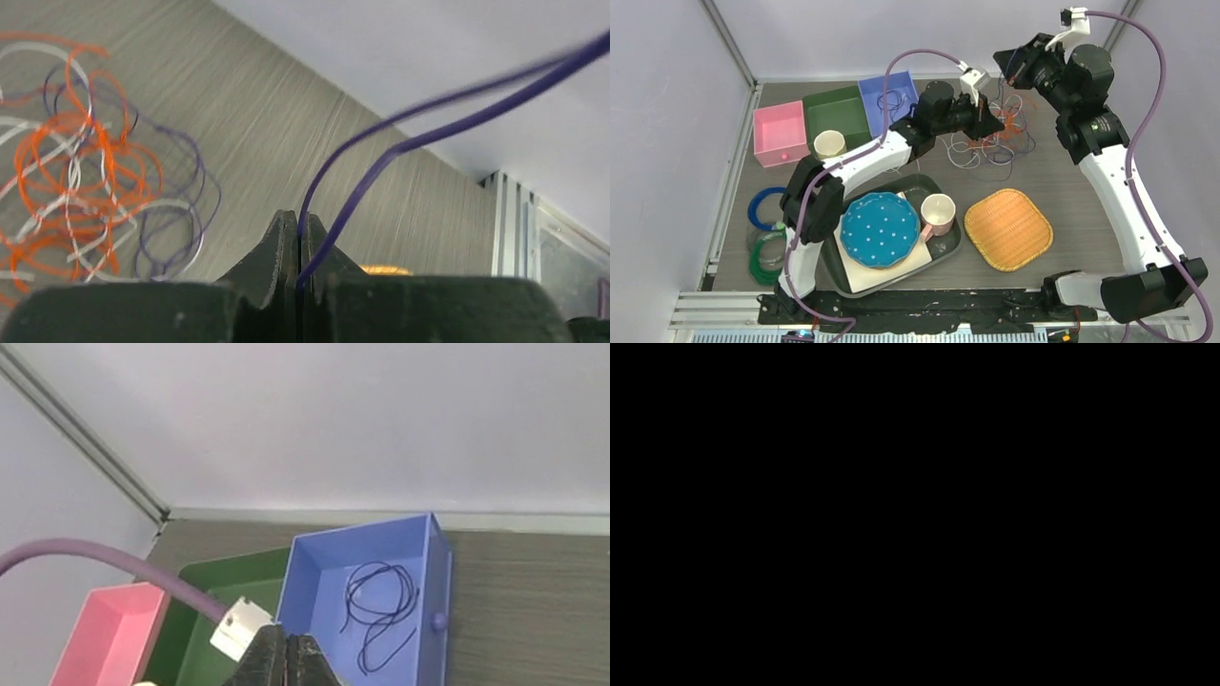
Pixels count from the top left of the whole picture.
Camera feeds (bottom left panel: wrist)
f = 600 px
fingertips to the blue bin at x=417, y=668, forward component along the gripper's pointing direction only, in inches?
Around 7.6 in to go.
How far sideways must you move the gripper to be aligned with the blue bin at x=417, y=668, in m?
Should be 0.108 m right.
